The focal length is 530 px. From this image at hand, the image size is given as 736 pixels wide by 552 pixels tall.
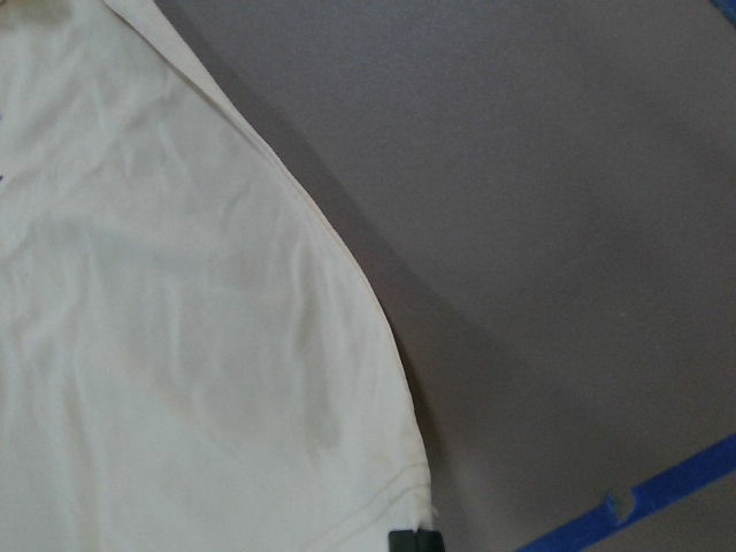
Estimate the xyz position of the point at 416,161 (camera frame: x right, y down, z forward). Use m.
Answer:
(0.019, -0.045, 0.211)

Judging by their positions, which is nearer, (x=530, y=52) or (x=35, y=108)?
(x=530, y=52)

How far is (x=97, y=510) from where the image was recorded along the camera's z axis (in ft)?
0.80

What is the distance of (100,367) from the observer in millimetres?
246

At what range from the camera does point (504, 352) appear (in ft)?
0.65

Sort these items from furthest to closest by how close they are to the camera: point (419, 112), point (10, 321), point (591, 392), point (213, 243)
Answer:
point (10, 321) > point (213, 243) > point (419, 112) > point (591, 392)

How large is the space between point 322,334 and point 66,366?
0.428ft

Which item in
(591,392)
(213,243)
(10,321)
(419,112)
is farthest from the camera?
(10,321)

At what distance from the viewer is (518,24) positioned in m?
0.20

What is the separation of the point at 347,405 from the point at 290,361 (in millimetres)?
30

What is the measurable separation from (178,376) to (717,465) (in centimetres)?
21.0

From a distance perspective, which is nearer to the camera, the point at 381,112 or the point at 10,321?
the point at 381,112

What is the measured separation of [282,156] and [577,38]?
12.4cm

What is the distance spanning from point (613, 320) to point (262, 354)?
0.14m

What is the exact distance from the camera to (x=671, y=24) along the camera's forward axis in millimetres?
187

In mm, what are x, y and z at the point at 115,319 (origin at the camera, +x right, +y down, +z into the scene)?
(-117, 21, 245)

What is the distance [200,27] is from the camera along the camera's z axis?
240 millimetres

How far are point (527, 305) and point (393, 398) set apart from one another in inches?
2.39

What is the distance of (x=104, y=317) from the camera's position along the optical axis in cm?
24.6

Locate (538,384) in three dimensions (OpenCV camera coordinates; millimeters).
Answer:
(62, 40, 195)

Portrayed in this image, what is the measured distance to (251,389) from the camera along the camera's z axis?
22.5cm

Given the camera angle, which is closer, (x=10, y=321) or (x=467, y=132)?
(x=467, y=132)

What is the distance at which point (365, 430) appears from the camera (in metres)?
0.21
